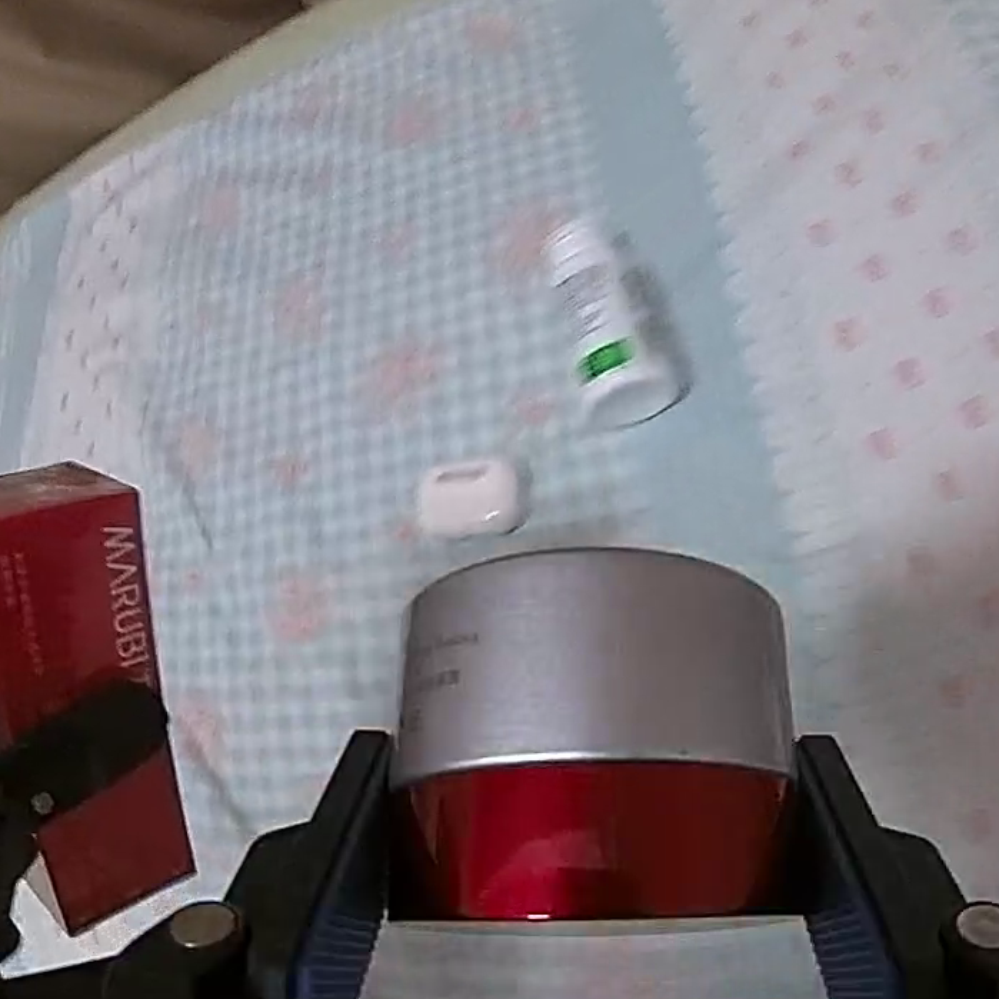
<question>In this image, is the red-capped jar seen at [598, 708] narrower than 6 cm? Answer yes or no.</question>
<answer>Yes</answer>
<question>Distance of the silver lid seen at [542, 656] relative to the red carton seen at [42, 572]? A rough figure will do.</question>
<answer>11 cm</answer>
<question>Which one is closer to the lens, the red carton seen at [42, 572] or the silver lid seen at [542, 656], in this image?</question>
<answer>The silver lid</answer>
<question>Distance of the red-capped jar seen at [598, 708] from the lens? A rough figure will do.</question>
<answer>9 cm</answer>
